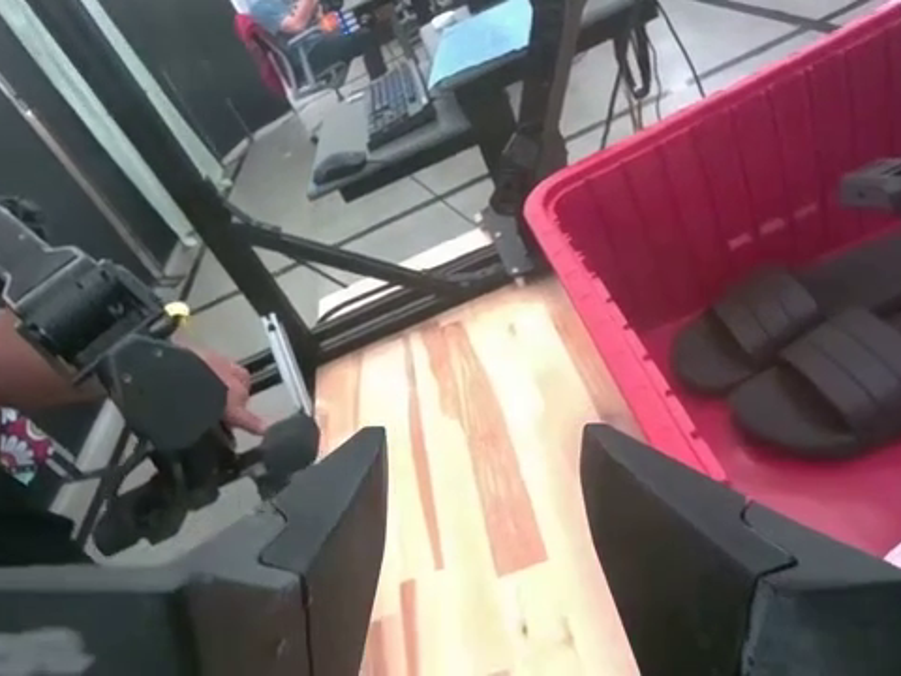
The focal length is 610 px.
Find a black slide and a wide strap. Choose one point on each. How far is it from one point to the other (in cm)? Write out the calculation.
Black slide: pixel (870, 376), depth ≈ 44.2 cm
Wide strap: pixel (766, 310), depth ≈ 51.4 cm
Offset in the image plane ≈ 6.3 cm
Depth offset = 51.4 − 44.2 = 7.2 cm
Distance = √(offset in the image plane² + depth offset²) = √(6.3² + 7.2²) = 9.6 cm
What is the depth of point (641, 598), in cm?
8.6
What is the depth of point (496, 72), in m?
1.103
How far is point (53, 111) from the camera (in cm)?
345.4
